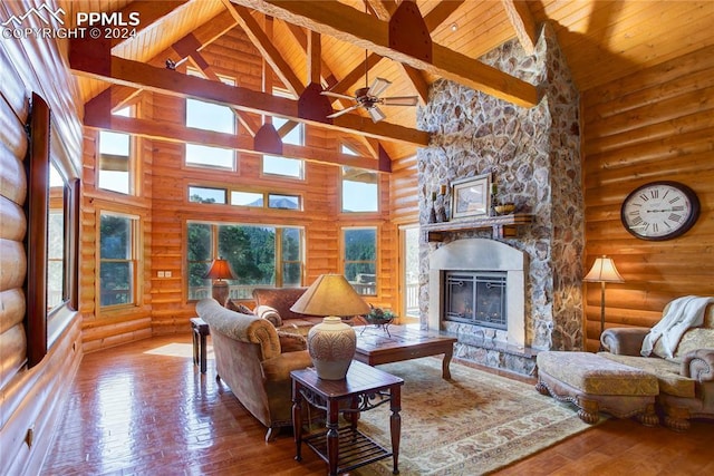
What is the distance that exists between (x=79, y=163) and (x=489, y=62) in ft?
19.2

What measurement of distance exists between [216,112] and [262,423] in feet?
21.8

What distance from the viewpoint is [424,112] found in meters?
6.93

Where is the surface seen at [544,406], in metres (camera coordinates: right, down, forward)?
(1.80, 1.61, 3.74)

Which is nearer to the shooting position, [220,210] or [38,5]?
[38,5]

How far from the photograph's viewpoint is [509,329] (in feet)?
17.2

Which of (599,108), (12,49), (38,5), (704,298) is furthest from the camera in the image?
(599,108)

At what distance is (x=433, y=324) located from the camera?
6352 mm

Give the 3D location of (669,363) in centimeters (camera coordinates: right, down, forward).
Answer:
(296, 119, 371)

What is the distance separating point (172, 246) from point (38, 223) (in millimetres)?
5640

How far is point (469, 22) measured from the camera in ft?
18.7

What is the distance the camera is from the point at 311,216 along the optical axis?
8883 mm

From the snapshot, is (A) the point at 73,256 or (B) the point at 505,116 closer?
(A) the point at 73,256

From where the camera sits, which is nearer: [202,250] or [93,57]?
[93,57]

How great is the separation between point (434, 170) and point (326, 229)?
3.30m

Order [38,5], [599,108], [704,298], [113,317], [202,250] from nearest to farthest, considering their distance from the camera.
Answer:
[38,5] < [704,298] < [599,108] < [113,317] < [202,250]

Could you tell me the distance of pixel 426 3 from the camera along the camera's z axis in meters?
5.86

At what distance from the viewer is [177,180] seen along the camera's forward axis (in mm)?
7535

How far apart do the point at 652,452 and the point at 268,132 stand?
21.0ft

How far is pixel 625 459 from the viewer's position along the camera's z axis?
2.80 metres

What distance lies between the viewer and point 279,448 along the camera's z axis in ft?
9.68

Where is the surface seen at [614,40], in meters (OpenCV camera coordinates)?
(3.10, -2.38, 4.73)

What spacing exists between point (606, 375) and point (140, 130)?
651cm
